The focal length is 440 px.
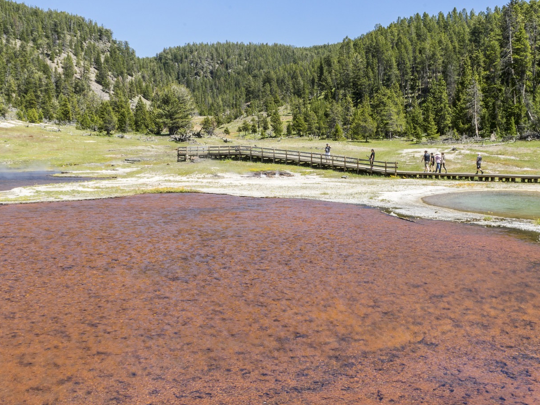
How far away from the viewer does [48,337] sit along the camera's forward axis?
8.42 meters

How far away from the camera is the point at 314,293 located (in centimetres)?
1108

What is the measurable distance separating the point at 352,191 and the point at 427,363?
25.2 metres

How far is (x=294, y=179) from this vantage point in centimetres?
4211

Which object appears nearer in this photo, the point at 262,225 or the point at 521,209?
the point at 262,225

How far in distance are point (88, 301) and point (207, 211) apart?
1360cm

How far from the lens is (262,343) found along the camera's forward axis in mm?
8223

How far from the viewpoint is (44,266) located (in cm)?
1340

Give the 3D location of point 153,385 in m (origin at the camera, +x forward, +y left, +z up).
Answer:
(6.74, 1.77, -2.78)

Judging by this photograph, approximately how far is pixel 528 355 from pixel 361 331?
2900mm

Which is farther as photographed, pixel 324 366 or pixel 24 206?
pixel 24 206

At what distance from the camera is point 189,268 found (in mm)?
13347

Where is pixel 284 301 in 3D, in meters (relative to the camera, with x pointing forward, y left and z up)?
(10.50, -0.34, -2.34)

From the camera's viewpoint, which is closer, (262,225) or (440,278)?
(440,278)

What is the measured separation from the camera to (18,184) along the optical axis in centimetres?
3798

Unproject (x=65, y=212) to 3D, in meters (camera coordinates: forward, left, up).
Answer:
(23.00, 10.55, -0.52)

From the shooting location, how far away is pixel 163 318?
9493mm

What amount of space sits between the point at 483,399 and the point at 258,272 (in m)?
7.47

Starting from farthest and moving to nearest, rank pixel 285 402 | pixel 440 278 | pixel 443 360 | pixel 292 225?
pixel 292 225, pixel 440 278, pixel 443 360, pixel 285 402

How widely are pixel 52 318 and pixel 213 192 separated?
23.0 meters

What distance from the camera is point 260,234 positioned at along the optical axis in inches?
707

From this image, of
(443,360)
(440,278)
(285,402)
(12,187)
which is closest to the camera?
(285,402)

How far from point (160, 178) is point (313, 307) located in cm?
3619
